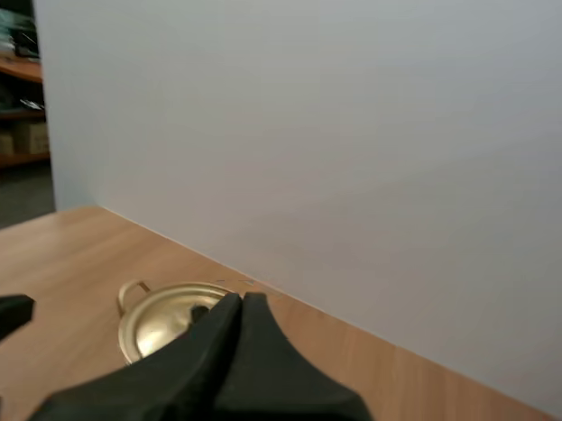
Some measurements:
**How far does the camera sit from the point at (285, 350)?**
about 3.0 in

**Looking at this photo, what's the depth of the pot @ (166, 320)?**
about 16.5 in

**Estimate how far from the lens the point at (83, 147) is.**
about 28.6 in

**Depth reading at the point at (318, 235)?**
about 22.6 in

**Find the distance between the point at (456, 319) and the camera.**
about 20.7 in

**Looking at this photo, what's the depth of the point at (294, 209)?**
about 22.7 in

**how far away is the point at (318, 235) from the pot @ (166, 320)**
about 10.6 in

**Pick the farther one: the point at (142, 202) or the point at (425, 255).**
the point at (142, 202)

